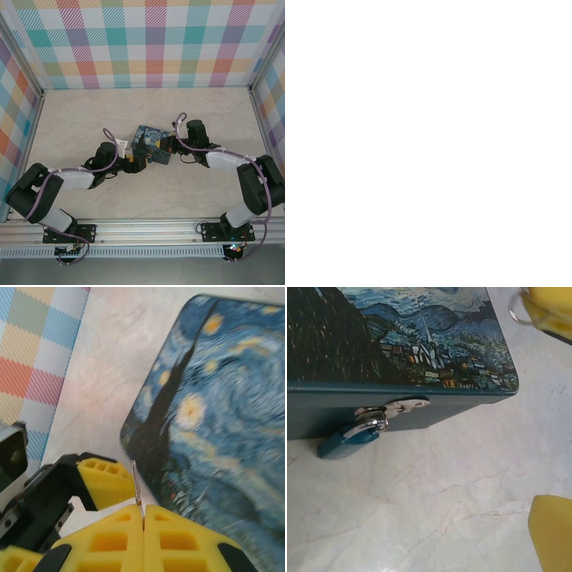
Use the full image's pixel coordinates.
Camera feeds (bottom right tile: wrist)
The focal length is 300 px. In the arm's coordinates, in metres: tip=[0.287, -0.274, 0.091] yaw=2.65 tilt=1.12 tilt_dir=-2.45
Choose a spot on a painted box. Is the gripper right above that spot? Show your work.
Painted box: at (347, 307)
Going straight down, the gripper lands at: (303, 533)
Error right in the picture ≈ -0.027 m (measured parallel to the ground, though from here the point appears right of the landing spot)
Error up in the picture ≈ 0.067 m
Picture right, in the arm's axes = (cos(yaw), sin(yaw)) = (cos(2.65), sin(2.65)) = (-0.882, 0.472)
Picture up, in the arm's axes = (-sin(yaw), cos(yaw)) = (-0.472, -0.882)
Move = error right × picture right + error up × picture up = -0.027 × (-0.882, 0.472) + 0.067 × (-0.472, -0.882) = (-0.008, -0.072) m
New position = tip + move = (0.287, -0.274) + (-0.008, -0.072) = (0.279, -0.346) m
Distance to move = √((-0.008)² + (-0.072)²) = 0.072 m
Lined up (within 0.02 m)? 0.072 ≥ 0.02, so no
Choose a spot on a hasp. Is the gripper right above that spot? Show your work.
Hasp: at (398, 405)
Going straight down, the gripper lands at: (303, 533)
Error right in the picture ≈ 0.006 m
Error up in the picture ≈ 0.043 m
Picture right, in the arm's axes = (cos(yaw), sin(yaw)) = (cos(2.65), sin(2.65)) = (-0.882, 0.472)
Picture up, in the arm's axes = (-sin(yaw), cos(yaw)) = (-0.472, -0.882)
Move = error right × picture right + error up × picture up = 0.006 × (-0.882, 0.472) + 0.043 × (-0.472, -0.882) = (-0.026, -0.035) m
New position = tip + move = (0.287, -0.274) + (-0.026, -0.035) = (0.261, -0.309) m
Distance to move = √((-0.026)² + (-0.035)²) = 0.044 m
Lined up (within 0.02 m)? 0.044 ≥ 0.02, so no
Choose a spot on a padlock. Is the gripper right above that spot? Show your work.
Padlock: at (349, 439)
Going straight down, the gripper lands at: (303, 533)
Error right in the picture ≈ 0.006 m
Error up in the picture ≈ 0.041 m
Picture right, in the arm's axes = (cos(yaw), sin(yaw)) = (cos(2.65), sin(2.65)) = (-0.882, 0.472)
Picture up, in the arm's axes = (-sin(yaw), cos(yaw)) = (-0.472, -0.882)
Move = error right × picture right + error up × picture up = 0.006 × (-0.882, 0.472) + 0.041 × (-0.472, -0.882) = (-0.025, -0.033) m
New position = tip + move = (0.287, -0.274) + (-0.025, -0.033) = (0.262, -0.307) m
Distance to move = √((-0.025)² + (-0.033)²) = 0.041 m
Lined up (within 0.02 m)? 0.041 ≥ 0.02, so no
